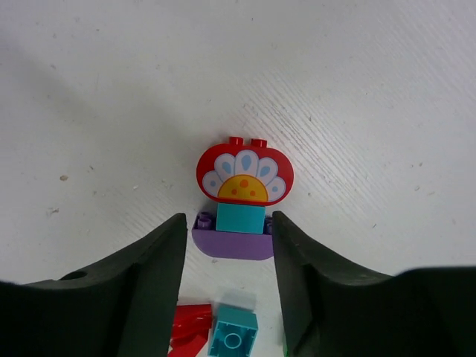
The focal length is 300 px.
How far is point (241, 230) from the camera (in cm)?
19.6
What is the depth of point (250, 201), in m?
0.193
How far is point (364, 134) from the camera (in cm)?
22.1
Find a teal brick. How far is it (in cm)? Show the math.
Location: (240, 219)
Opposite edges: (217, 216), (263, 220)
Size in the image = √((263 - 217)² + (220 - 216)²) = 46 px
Physical size ≈ 3.0 cm
Depth = focal length × physical size / size in the image = 300 × 3.0 / 46 = 19.6 cm
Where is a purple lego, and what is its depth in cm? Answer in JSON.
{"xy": [216, 243], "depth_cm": 20.7}
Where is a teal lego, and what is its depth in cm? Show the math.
Location: (235, 331)
Opposite edges: (214, 330), (254, 339)
Size in the image = √((254 - 214)² + (339 - 330)²) = 41 px
Physical size ≈ 3.2 cm
Depth = focal length × physical size / size in the image = 300 × 3.2 / 41 = 23.4 cm
